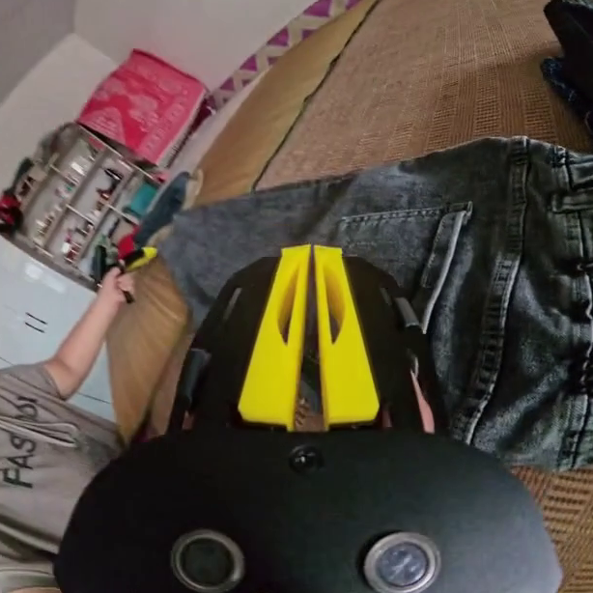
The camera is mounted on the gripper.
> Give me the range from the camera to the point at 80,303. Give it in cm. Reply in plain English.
The point at 80,303 is at a depth of 179 centimetres.
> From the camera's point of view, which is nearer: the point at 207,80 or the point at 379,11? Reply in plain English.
Looking at the point at 207,80 and the point at 379,11, the camera sits closer to the point at 379,11.
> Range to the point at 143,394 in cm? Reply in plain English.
In this image, the depth of the point at 143,394 is roughly 54 centimetres.
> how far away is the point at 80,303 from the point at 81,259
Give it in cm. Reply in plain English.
Taking depth into account, the point at 81,259 and the point at 80,303 are 51 centimetres apart.
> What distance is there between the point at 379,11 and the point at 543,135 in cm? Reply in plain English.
Straight-line distance, the point at 379,11 to the point at 543,135: 98 centimetres.
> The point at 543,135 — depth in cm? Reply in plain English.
From the look of it, the point at 543,135 is 17 centimetres from the camera.
